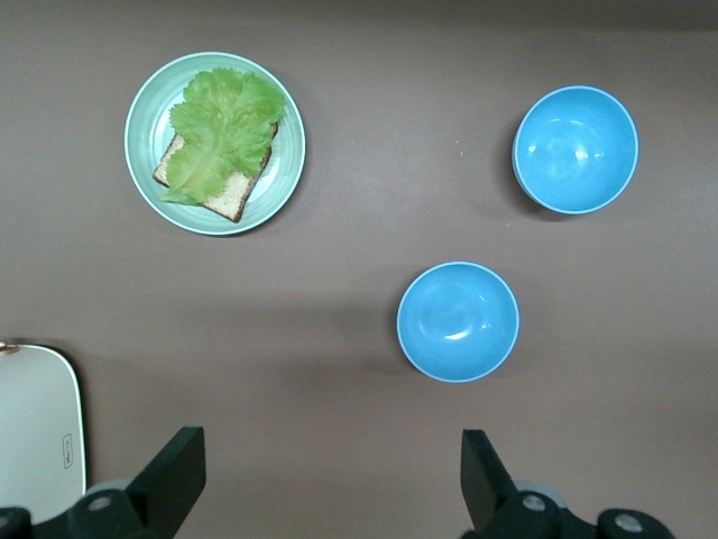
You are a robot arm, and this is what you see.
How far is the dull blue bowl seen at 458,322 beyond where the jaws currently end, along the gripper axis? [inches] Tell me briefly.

Roughly 13.9 in ahead of the tips.

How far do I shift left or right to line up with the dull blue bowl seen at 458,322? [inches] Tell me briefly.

Probably 4.9 in to the right.

